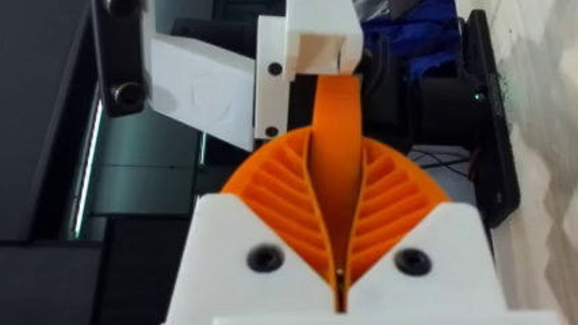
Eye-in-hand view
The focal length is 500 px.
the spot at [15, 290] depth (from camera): 222.4 cm
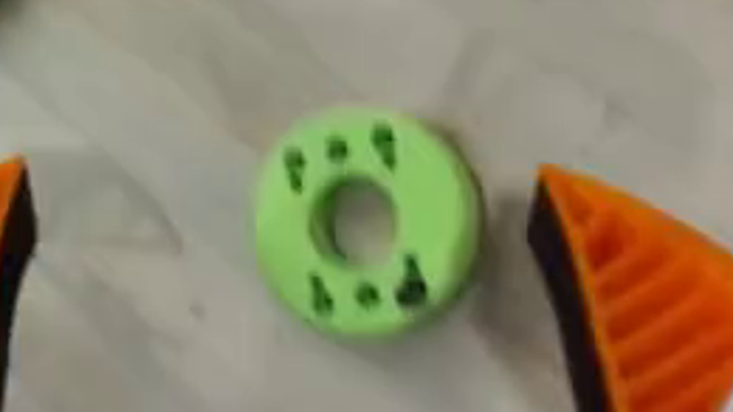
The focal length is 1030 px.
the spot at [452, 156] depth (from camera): 38.4 cm
